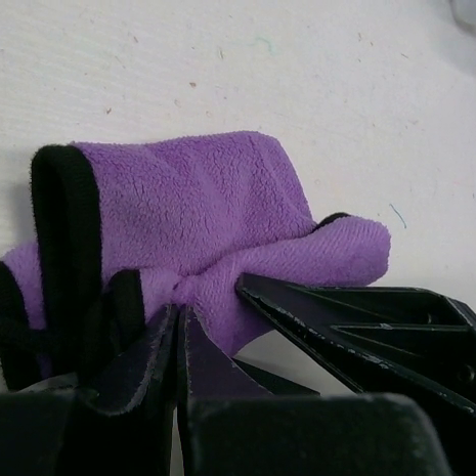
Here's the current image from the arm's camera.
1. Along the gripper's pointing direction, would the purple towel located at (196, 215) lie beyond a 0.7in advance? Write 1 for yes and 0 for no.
1
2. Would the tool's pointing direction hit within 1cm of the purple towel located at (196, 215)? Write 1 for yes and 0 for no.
0
